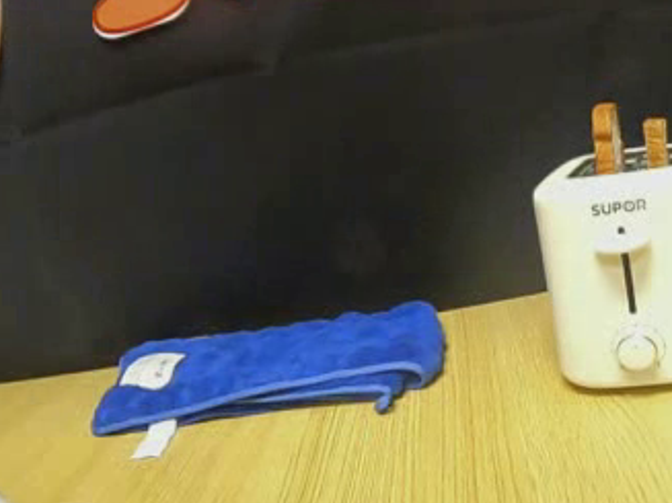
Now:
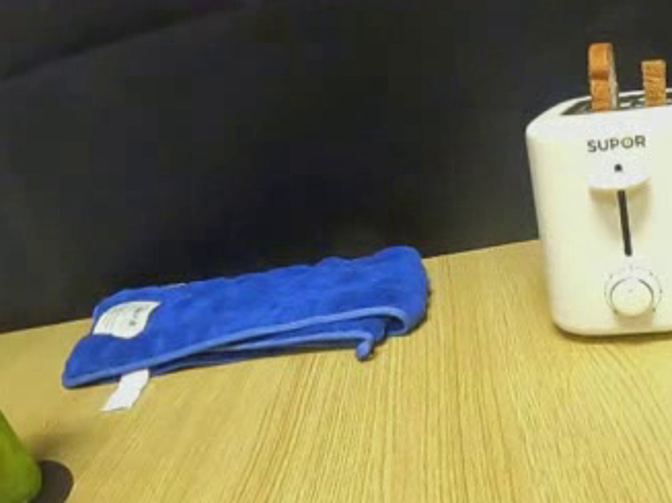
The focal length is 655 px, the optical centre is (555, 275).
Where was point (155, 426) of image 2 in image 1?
[184, 473]
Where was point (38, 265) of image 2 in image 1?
[65, 319]
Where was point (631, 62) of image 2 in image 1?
[634, 121]
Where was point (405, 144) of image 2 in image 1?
[419, 201]
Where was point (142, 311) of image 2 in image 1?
[168, 362]
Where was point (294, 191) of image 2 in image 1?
[313, 247]
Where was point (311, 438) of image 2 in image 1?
[334, 487]
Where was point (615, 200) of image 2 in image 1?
[618, 261]
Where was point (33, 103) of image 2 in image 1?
[56, 158]
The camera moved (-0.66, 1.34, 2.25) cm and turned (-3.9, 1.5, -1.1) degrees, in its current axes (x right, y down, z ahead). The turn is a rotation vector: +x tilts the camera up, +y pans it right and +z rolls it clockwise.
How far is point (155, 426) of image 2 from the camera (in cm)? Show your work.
Match in image 1: (184, 473)
Lens distortion: too large to triangulate
Depth ≈ 40.0 cm
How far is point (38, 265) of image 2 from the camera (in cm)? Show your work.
Match in image 1: (65, 319)
Lens distortion: too large to triangulate
Depth ≈ 61.0 cm
